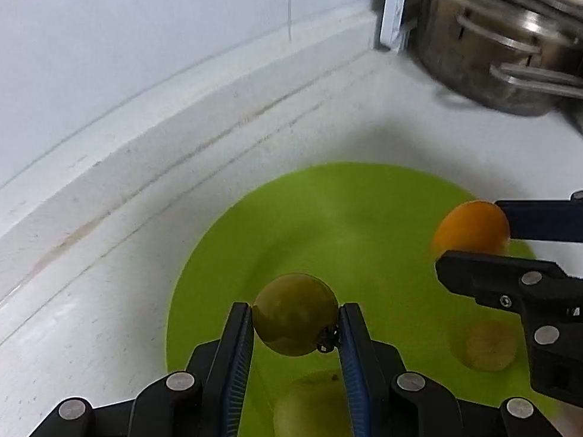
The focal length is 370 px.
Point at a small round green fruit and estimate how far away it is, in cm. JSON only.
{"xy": [296, 313], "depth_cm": 11.0}
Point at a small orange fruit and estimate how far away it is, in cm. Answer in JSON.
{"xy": [471, 227], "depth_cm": 13.9}
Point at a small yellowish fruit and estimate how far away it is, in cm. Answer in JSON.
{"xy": [489, 343], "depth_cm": 15.7}
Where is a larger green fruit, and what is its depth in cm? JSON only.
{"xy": [320, 424], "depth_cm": 11.8}
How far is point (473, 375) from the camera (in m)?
0.17
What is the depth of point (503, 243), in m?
0.14
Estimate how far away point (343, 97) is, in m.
0.32
